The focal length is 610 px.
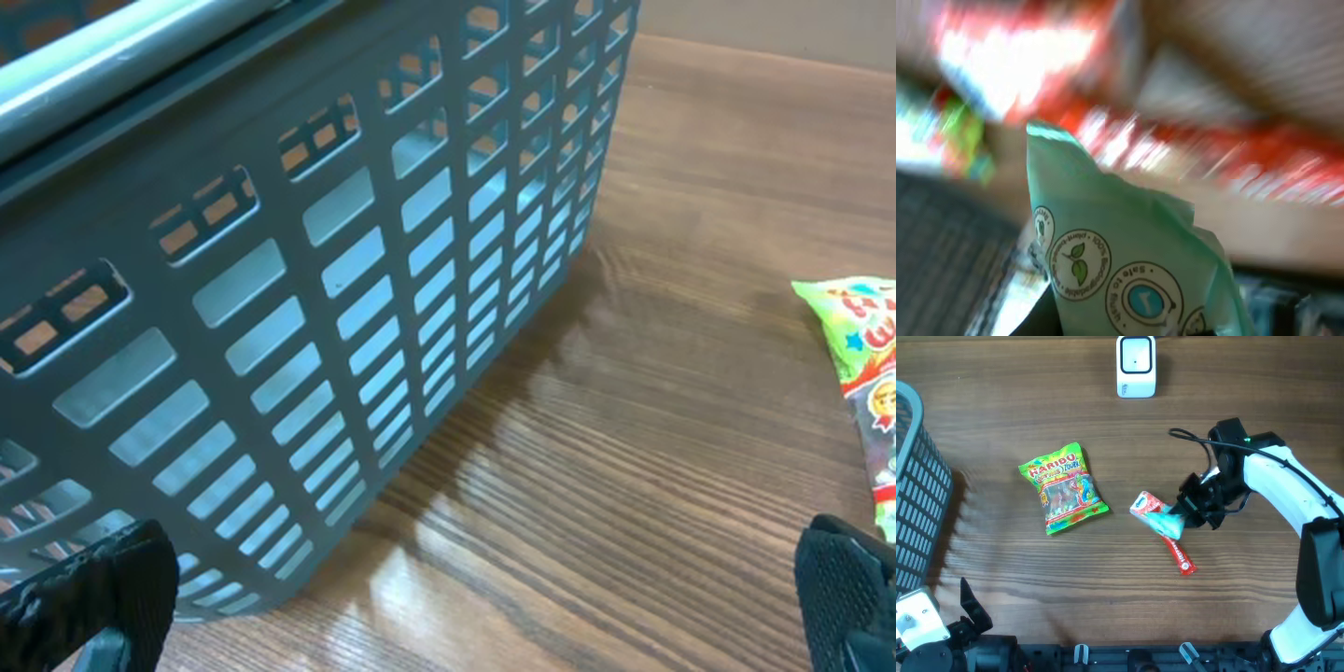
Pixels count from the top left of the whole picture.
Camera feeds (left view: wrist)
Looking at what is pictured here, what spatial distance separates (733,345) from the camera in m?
0.386

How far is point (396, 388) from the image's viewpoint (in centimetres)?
28.2

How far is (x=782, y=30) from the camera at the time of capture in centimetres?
59.6

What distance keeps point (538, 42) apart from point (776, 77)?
474 millimetres

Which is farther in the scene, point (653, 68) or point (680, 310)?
point (653, 68)

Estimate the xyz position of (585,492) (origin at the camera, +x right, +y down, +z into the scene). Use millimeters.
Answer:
(78, 88, 337)

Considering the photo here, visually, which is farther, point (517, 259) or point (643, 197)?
point (643, 197)

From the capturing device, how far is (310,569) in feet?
0.992

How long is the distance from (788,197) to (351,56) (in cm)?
44.3

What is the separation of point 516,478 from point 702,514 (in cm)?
10.4

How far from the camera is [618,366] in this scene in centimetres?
38.7

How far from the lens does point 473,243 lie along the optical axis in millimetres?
276

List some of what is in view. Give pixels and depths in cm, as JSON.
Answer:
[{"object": "grey moulded-plastic basket", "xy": [359, 280], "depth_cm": 19.8}]

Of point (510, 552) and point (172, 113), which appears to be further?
point (510, 552)

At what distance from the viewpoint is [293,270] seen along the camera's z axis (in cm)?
17.2

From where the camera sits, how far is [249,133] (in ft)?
0.444

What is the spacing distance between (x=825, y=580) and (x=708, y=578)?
0.249m

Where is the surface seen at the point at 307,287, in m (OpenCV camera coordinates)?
(-0.041, -0.014, 0.180)
